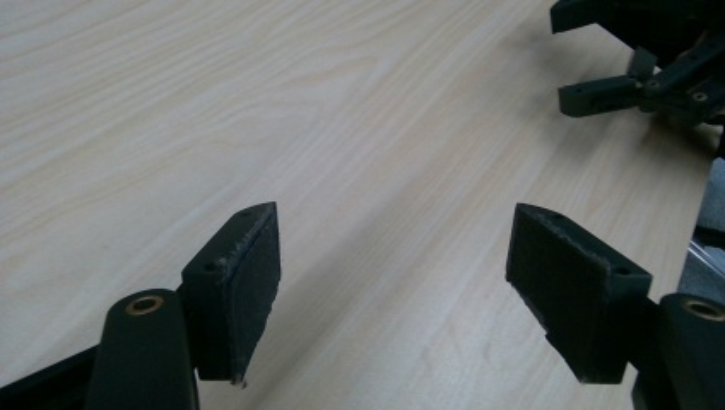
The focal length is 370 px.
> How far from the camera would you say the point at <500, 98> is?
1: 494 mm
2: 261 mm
2
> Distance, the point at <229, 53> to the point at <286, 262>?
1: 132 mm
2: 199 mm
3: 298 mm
1
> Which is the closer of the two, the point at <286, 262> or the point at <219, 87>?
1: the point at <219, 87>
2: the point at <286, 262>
2
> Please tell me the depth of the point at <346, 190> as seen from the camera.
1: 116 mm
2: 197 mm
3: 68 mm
2
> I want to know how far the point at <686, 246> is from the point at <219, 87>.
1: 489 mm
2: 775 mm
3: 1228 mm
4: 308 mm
4
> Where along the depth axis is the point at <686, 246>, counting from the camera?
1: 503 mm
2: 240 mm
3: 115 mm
2
